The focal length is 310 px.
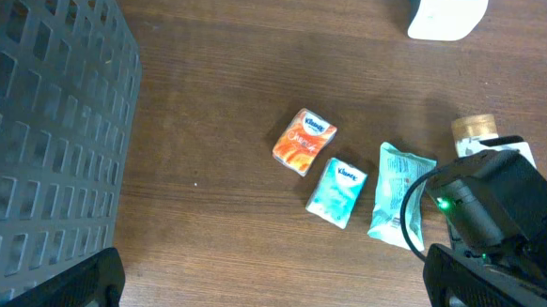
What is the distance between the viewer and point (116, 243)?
388 mm

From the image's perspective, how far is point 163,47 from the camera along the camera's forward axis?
0.45 metres

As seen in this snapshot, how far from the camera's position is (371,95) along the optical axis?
1.433 feet

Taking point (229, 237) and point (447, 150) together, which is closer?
point (229, 237)

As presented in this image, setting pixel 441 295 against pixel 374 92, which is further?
pixel 374 92

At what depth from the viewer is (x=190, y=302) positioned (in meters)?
0.38

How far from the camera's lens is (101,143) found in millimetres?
327

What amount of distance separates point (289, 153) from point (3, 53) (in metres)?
0.28

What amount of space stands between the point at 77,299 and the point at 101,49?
29.3 centimetres

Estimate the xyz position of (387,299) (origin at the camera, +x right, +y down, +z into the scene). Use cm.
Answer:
(14.5, 18.6, 38.1)

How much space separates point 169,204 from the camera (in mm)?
399

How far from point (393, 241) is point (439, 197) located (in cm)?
14.8

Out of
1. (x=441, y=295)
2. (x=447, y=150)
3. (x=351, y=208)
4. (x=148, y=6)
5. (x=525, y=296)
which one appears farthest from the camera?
(x=148, y=6)

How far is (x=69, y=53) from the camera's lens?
0.25 m

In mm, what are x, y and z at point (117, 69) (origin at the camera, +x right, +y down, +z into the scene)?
(-177, -95, 349)

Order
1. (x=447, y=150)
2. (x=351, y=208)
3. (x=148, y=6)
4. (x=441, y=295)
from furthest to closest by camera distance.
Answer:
(x=148, y=6)
(x=447, y=150)
(x=351, y=208)
(x=441, y=295)

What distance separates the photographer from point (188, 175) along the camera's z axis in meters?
0.41

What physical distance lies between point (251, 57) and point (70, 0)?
0.24 metres

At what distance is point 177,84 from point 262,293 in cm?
30.4

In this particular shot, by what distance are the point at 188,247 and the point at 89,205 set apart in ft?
0.42

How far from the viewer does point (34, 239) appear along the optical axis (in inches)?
9.03

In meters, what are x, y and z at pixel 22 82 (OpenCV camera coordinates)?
(-0.163, -0.046, 0.198)

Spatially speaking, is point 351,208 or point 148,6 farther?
point 148,6
